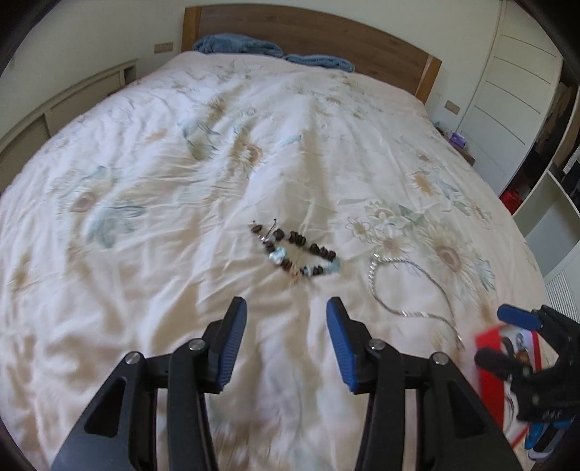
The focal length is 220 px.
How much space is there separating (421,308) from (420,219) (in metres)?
0.162

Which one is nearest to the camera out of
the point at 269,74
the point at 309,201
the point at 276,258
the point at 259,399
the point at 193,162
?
the point at 259,399

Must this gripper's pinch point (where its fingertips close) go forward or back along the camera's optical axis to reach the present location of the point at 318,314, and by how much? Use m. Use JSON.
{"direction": "forward", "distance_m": 0.067}

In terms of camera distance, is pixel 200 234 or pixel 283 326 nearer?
pixel 283 326

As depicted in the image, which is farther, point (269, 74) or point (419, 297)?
point (269, 74)

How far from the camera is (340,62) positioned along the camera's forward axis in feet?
2.878

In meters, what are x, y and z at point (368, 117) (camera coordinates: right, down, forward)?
(0.257, -0.402, 0.594)

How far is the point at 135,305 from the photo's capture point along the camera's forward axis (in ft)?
0.491

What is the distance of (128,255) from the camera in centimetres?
17.7

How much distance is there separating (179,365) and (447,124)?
2.246 metres

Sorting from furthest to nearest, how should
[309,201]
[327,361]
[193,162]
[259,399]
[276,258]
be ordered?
[193,162], [309,201], [276,258], [327,361], [259,399]

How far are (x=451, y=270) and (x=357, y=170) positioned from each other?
225 mm

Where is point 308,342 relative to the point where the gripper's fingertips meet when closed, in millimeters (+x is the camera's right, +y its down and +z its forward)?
(19, 51, 50)

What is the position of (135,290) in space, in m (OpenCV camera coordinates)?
(-0.131, 0.040, 0.158)

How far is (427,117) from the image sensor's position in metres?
0.962

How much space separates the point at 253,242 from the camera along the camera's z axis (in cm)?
20.8

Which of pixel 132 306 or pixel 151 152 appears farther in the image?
pixel 151 152

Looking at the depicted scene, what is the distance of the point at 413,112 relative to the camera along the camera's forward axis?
90.6 cm

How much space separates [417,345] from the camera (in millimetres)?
188

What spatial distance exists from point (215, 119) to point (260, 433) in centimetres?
50.7

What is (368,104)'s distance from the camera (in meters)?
0.751

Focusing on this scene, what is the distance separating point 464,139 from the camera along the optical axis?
47.64 inches

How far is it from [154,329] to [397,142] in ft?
2.159

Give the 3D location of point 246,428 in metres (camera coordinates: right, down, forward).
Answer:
(-0.031, 0.141, 0.125)

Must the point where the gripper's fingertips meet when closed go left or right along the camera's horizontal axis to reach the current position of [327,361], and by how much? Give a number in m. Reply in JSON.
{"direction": "right", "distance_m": 0.036}

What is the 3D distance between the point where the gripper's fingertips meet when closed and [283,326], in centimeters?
6.4

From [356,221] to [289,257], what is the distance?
0.114 meters
